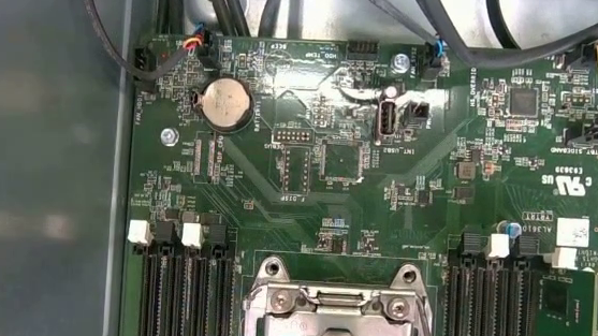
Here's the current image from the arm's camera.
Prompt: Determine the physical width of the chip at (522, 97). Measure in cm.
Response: Something like 1.1cm.

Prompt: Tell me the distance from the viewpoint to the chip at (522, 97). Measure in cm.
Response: Approximately 17.5cm.

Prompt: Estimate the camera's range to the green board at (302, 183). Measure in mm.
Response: That's 176mm.

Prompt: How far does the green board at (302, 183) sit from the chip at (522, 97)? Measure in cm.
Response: Just about 9.8cm.

